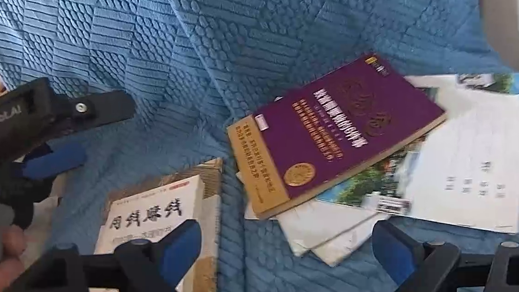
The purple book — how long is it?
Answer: That's around 21.0 cm.
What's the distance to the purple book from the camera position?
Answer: The purple book sits about 35.5 cm away.
